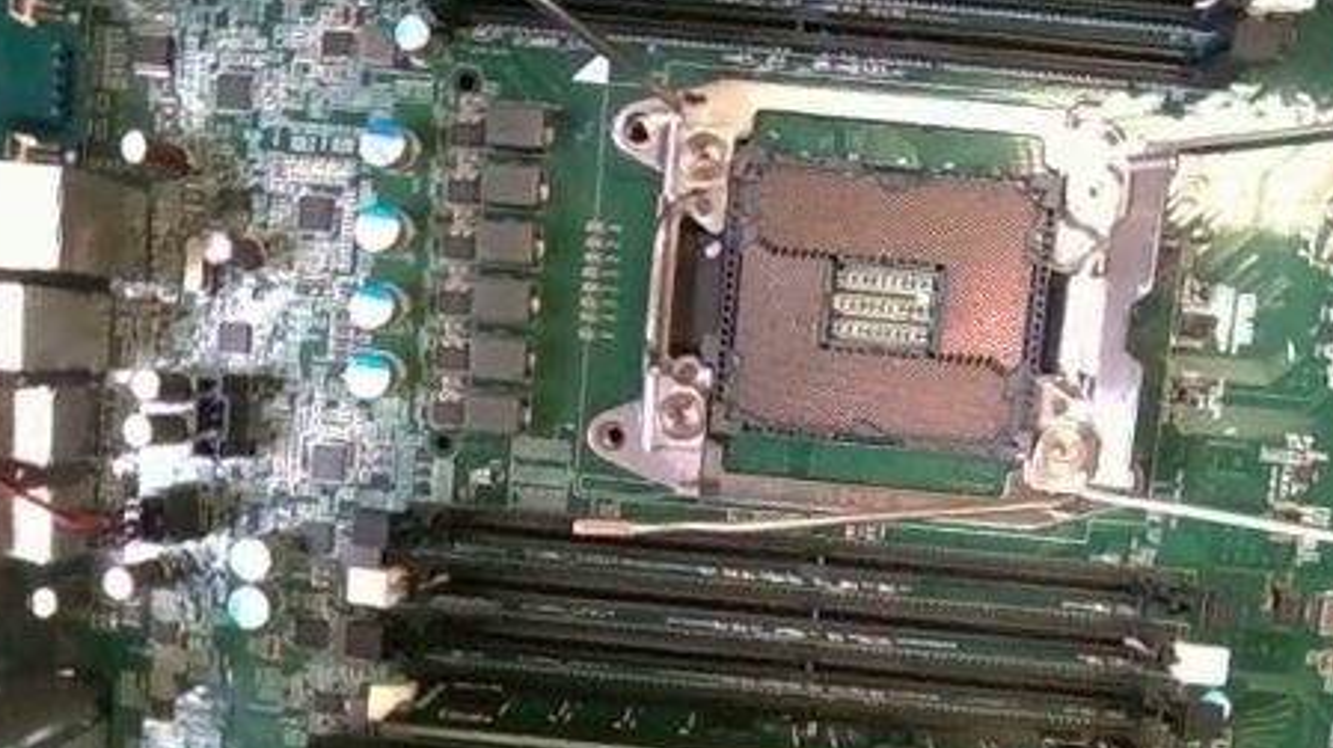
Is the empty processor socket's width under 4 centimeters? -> no
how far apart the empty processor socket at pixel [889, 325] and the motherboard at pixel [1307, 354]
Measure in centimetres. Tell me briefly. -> About 7.7 centimeters apart.
